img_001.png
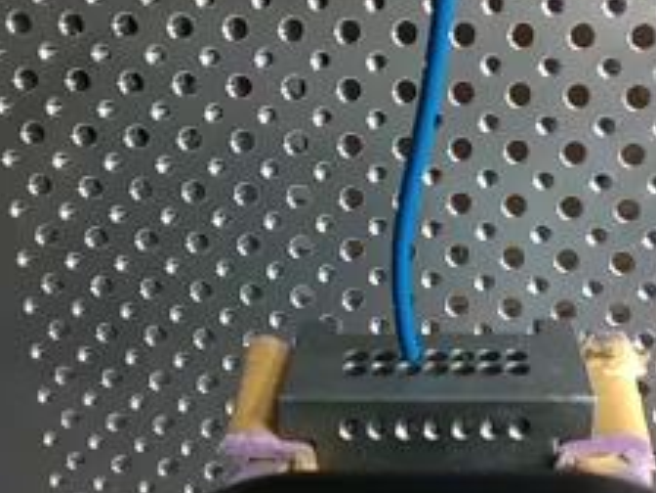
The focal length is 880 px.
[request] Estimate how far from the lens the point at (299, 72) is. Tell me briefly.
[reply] Somewhere near 12.5 in.
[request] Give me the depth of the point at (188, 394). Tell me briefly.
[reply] It's 14.5 in away.
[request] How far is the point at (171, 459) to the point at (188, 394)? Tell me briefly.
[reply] That's roughly 1.3 in.
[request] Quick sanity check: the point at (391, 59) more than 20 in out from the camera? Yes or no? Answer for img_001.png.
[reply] No.
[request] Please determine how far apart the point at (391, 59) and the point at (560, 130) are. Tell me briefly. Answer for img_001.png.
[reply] About 2.5 in, straight-line.
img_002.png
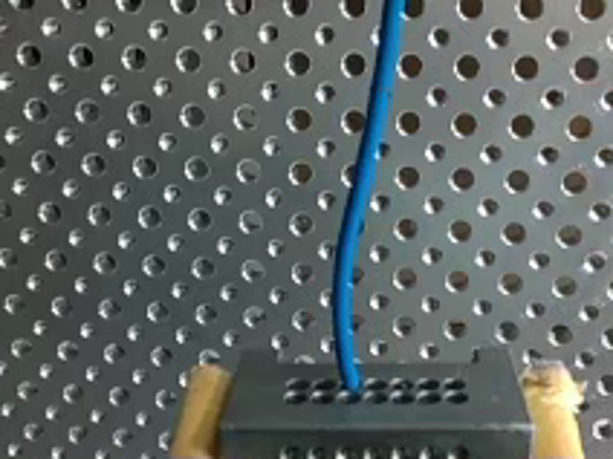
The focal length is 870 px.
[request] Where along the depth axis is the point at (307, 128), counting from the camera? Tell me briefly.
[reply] 12.8 in.
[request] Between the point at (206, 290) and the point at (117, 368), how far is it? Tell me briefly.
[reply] 2.2 in
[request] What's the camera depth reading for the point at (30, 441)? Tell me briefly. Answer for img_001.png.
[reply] It's 15.4 in away.
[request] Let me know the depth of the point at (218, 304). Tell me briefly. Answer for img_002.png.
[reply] 13.8 in, roughly.
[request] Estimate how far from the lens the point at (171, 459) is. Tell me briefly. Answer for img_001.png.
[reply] Roughly 15.0 in from the viewpoint.
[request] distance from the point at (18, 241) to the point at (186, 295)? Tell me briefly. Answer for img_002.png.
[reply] Approximately 2.8 in.
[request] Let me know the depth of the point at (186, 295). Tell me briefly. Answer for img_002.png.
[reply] Maybe 13.9 in.
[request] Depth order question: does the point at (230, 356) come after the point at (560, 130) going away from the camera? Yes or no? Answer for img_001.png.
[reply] Yes.
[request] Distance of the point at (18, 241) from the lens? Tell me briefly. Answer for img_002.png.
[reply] About 14.1 in from the camera.
